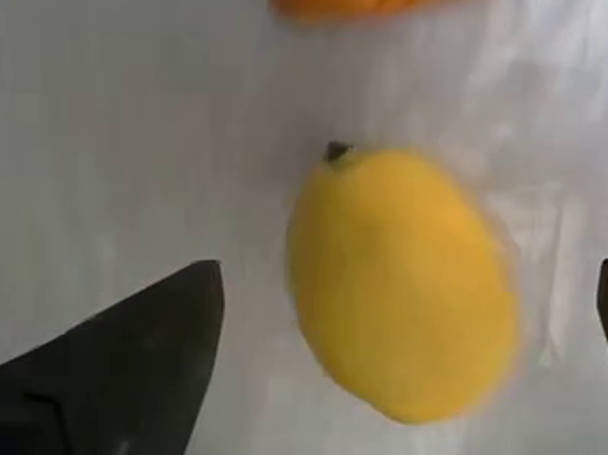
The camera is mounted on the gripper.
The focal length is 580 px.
**Question:** how far away is the small yellow lemon-shaped toy fruit @ (x=401, y=287) from the camera in this shot
Measure in cm.
**Answer:** 12.1 cm

**Question:** For a straight-on approach to the small yellow lemon-shaped toy fruit @ (x=401, y=287), what lateral and vertical repositioning does the gripper need first (cm)?
**Answer:** left by 0.1 cm, down by 0.6 cm

